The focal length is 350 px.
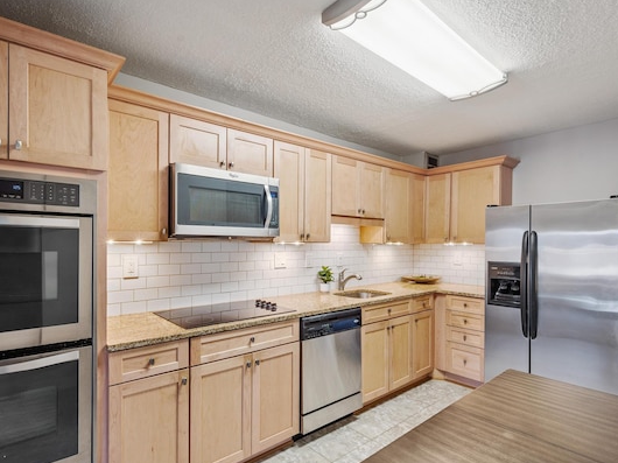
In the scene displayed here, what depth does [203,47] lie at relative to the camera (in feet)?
6.48

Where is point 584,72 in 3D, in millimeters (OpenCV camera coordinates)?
(1763, -1016, 2381)

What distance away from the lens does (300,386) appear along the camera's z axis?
247 centimetres

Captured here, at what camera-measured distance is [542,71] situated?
92.2 inches

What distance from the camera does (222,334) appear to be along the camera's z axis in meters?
2.04

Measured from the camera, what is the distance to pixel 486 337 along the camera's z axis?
3.34 metres

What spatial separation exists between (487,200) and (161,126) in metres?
3.24

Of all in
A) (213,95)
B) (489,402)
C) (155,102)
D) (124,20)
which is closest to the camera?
(489,402)

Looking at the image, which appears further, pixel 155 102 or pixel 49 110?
pixel 155 102

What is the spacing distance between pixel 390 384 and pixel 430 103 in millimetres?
2439

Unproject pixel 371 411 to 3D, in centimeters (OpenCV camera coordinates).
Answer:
(53, 156, 305)

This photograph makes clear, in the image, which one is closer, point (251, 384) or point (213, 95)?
point (251, 384)

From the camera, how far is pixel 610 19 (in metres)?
1.82

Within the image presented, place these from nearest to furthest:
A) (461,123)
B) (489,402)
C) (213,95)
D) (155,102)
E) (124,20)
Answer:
(489,402)
(124,20)
(155,102)
(213,95)
(461,123)

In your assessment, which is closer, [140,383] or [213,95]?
[140,383]

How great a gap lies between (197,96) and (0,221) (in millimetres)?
1653

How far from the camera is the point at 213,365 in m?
2.01

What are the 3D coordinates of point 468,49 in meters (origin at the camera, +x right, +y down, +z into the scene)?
(0.86, -0.99, 1.98)

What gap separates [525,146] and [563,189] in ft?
1.91

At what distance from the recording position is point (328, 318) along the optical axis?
8.61 ft

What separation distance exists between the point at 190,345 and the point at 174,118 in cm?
140

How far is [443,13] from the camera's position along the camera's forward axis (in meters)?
1.76

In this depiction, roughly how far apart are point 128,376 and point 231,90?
1.97 metres
